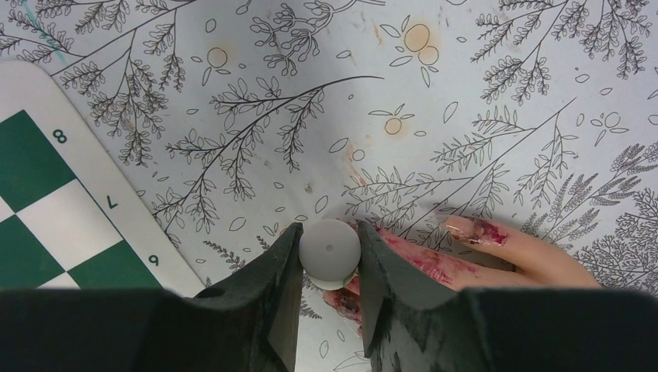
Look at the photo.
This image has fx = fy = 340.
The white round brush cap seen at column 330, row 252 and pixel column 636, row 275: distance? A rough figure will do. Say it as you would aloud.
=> Twenty centimetres
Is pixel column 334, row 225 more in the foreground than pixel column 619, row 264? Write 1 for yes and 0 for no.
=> 1
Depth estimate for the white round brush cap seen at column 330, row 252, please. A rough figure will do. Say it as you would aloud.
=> Twelve centimetres
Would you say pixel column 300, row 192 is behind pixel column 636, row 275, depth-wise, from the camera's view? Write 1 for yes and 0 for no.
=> 0
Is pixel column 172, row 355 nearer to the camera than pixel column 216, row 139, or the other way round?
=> Pixel column 172, row 355
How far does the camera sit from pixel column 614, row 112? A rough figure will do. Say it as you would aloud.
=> Seventeen centimetres
